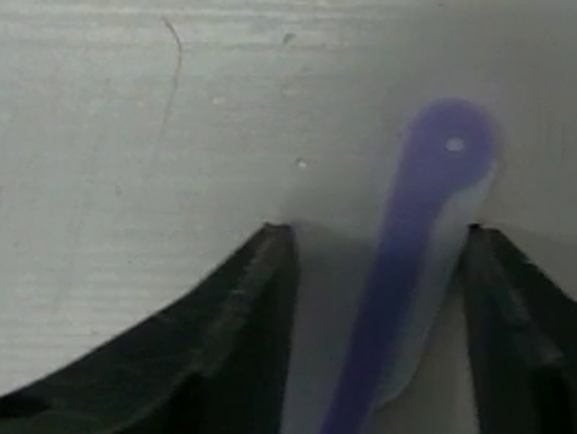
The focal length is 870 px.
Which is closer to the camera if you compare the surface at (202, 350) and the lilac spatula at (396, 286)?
I'd say the surface at (202, 350).
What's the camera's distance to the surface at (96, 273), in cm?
Looks like 15.8 centimetres.
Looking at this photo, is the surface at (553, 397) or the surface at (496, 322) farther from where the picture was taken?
That would be the surface at (496, 322).
